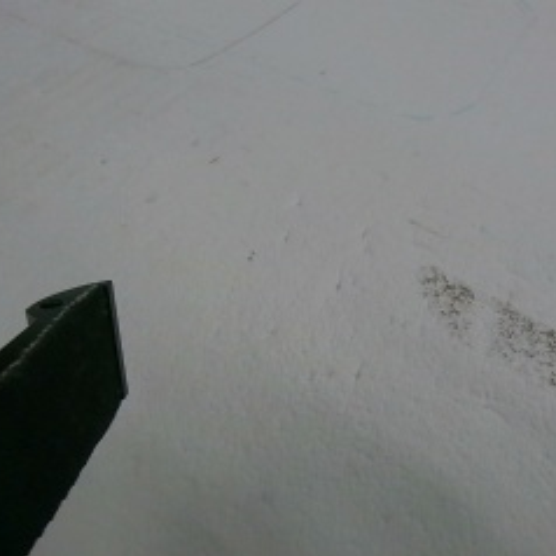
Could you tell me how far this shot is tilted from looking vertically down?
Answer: 40°
